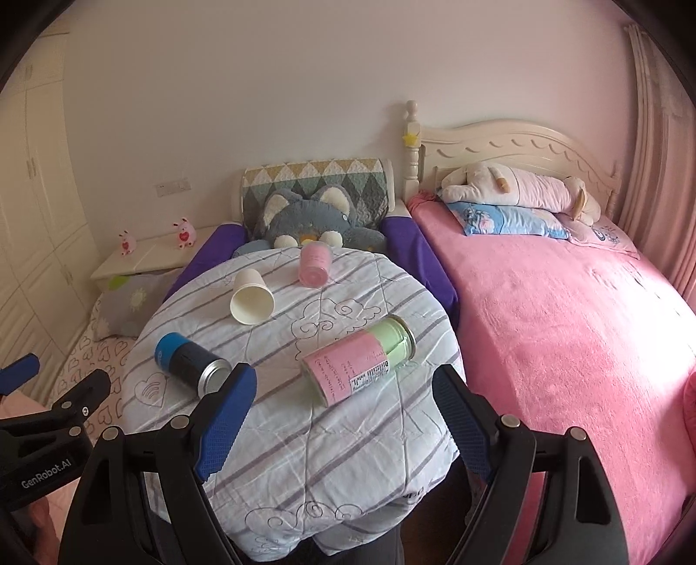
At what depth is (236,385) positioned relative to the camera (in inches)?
3.79

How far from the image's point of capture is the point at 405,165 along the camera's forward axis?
3.957ft

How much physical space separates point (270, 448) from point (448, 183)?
1.275m

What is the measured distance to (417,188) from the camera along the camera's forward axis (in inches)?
49.64

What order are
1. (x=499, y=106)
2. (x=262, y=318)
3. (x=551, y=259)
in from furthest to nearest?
1. (x=499, y=106)
2. (x=551, y=259)
3. (x=262, y=318)

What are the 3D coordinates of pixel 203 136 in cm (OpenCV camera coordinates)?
(-74.5, -87.3, 110.7)

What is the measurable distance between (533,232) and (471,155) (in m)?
0.513

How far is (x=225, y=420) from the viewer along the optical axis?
0.082 m

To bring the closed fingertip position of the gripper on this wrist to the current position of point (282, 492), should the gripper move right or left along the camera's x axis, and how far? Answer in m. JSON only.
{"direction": "left", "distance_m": 0.065}

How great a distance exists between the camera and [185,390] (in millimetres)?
328

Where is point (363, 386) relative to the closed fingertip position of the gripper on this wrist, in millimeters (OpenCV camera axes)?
(23, 66, 174)

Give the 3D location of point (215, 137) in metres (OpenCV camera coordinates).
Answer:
(-0.673, -0.854, 1.123)

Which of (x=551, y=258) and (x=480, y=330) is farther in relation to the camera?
(x=551, y=258)

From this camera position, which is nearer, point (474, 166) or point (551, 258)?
point (551, 258)

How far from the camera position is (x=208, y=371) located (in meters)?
0.290

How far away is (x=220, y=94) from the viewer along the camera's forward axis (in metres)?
0.973

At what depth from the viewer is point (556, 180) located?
1055 millimetres

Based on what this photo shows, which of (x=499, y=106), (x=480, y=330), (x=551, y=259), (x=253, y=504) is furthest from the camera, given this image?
(x=499, y=106)

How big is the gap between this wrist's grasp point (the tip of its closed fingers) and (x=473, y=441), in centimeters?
7.2

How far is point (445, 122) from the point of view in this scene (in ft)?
3.562

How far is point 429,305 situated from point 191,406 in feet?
1.353

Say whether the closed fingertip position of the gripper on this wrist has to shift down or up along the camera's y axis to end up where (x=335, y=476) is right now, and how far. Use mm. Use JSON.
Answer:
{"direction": "down", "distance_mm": 153}

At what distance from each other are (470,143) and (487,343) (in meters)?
1.088

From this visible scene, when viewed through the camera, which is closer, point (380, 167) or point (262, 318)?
point (262, 318)

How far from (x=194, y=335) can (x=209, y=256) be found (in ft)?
2.076

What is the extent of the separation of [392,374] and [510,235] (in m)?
0.997

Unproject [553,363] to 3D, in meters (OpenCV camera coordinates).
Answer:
(0.515, 0.157, 0.489)
